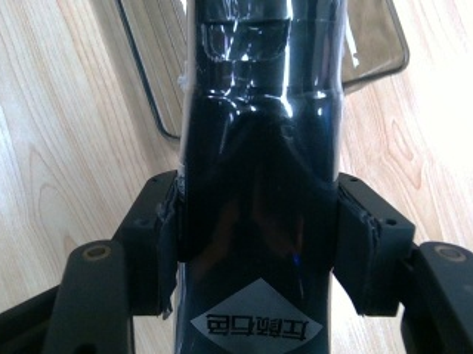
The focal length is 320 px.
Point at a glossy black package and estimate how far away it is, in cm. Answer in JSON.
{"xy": [257, 195], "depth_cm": 7.8}
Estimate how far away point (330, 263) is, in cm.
8.6
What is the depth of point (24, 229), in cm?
24.0
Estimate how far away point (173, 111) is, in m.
0.250
